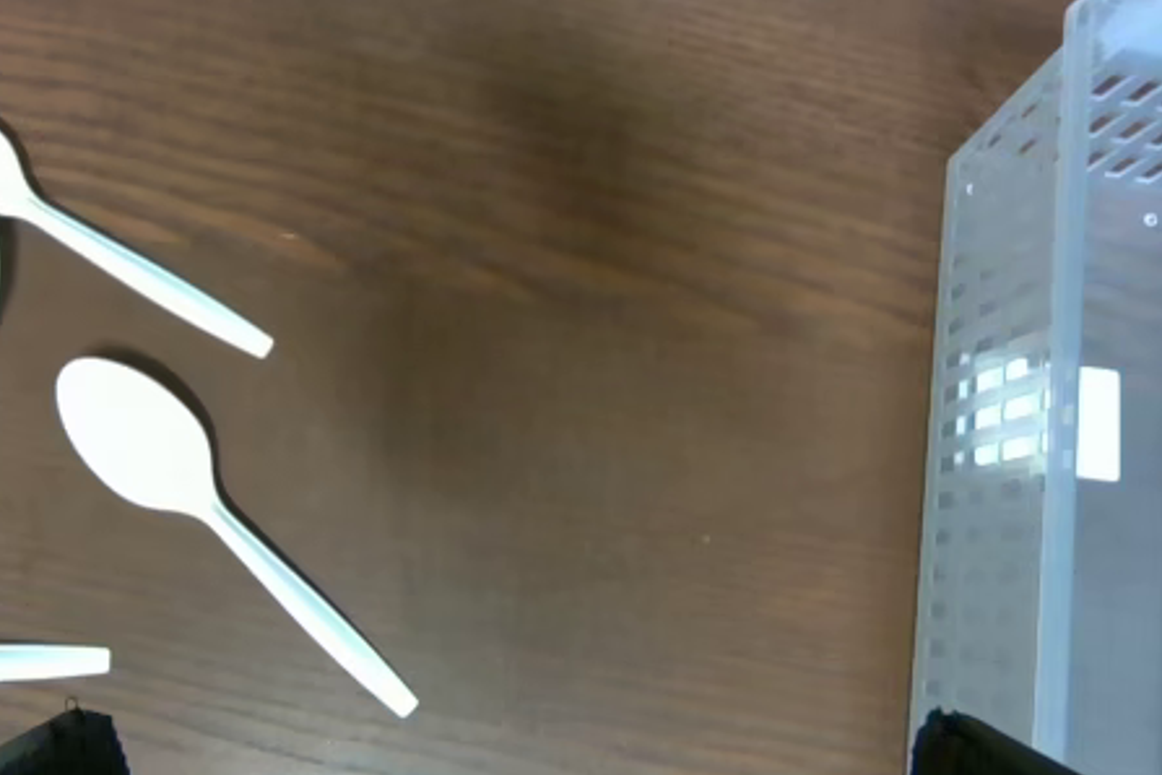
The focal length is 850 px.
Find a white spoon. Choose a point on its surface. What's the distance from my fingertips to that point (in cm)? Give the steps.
Where the fingertips would meet: at (500, 761), depth ≈ 9.5 cm
White spoon: at (128, 422), depth ≈ 30.0 cm
Ahead = object depth - fingertip depth = 30.0 - 9.5 = 20.5 cm
Right of the fingertips ≈ -13.5 cm
Down from the fingertips ≈ -4.8 cm
Straight-line distance = √(ahead² + right² + down²) = √(20.5² + (-13.5)² + (-4.8)²) = 25.0 cm
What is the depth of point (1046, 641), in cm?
23.6
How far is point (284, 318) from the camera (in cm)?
31.4
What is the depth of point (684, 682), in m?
0.31
